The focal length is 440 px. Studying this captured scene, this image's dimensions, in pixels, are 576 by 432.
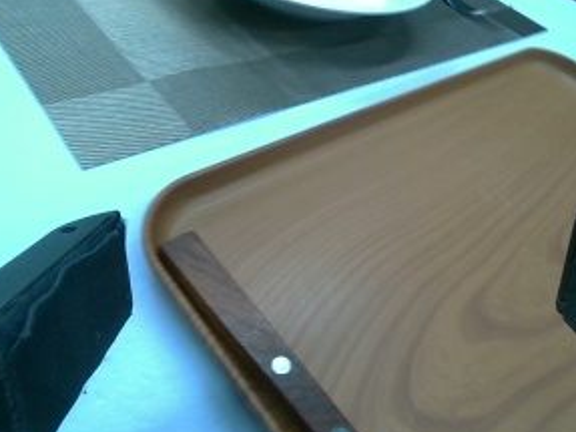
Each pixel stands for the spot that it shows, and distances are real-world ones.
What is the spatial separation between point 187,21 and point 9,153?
159 millimetres

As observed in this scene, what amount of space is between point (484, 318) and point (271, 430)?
0.339 ft

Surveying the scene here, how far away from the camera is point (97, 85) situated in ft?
0.773

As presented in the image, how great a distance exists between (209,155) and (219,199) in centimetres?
3.4

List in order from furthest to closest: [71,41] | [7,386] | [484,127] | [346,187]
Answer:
[484,127] → [71,41] → [346,187] → [7,386]

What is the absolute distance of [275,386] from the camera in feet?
0.441

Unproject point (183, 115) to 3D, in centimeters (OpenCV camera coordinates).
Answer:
(-5.5, -5.3, 23.3)

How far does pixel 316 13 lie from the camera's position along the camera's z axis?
0.289m

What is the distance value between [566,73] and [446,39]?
0.336ft

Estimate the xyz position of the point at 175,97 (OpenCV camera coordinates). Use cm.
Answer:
(-6.2, -6.5, 24.1)

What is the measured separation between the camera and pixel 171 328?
0.511 feet

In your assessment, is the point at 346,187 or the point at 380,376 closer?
the point at 380,376

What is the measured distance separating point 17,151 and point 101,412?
0.125m

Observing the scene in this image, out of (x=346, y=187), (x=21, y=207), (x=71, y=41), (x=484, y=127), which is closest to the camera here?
(x=21, y=207)

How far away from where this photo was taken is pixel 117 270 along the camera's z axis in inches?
3.49

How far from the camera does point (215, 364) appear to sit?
15.0cm

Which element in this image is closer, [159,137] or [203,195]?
[203,195]

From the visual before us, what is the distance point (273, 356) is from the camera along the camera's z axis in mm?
140

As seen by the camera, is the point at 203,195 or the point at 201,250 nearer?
the point at 201,250

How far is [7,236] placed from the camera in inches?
6.59

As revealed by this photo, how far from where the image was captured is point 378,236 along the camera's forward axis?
7.85 inches

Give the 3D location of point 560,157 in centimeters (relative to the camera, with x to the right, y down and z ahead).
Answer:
(17.4, -3.7, 27.4)

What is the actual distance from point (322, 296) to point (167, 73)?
0.538 feet
